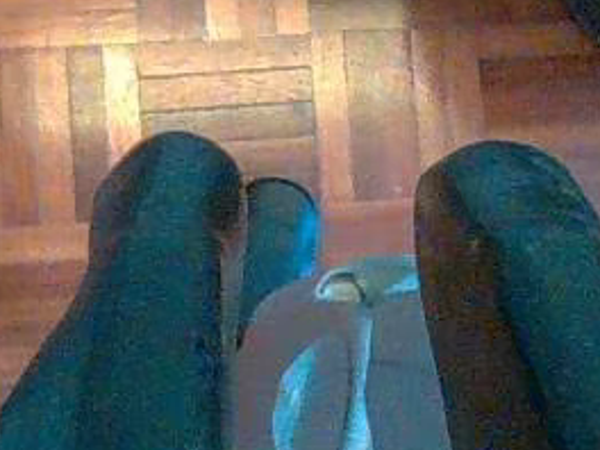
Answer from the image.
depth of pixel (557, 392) Approximately 6.6 cm.
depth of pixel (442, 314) Approximately 9.4 cm.
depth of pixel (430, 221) Approximately 9.9 cm.
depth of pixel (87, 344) Approximately 6.5 cm.
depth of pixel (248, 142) Approximately 63.3 cm.
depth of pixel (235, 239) Approximately 9.1 cm.
